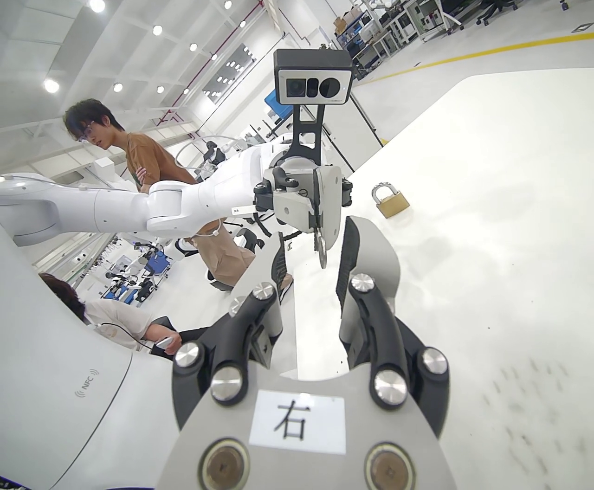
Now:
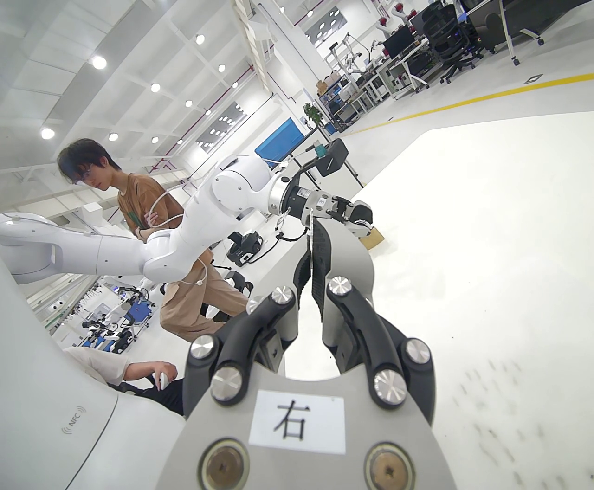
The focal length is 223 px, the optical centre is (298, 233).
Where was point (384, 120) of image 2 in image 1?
[410, 66]
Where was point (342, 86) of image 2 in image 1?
[364, 24]
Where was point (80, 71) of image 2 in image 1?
[78, 16]
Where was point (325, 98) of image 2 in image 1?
[343, 38]
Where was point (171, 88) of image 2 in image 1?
[174, 30]
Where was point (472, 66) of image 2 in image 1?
[514, 7]
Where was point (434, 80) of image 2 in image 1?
[470, 20]
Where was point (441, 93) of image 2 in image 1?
[476, 36]
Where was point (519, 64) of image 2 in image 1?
[568, 9]
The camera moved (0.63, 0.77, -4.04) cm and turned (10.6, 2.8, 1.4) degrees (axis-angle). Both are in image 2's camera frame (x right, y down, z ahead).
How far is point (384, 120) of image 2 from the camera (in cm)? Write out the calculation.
Match in image 1: (410, 66)
Lens distortion: too large to triangulate
Depth ≈ 434.3 cm
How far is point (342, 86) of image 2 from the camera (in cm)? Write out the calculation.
Match in image 1: (364, 24)
Lens distortion: too large to triangulate
Depth ≈ 537.4 cm
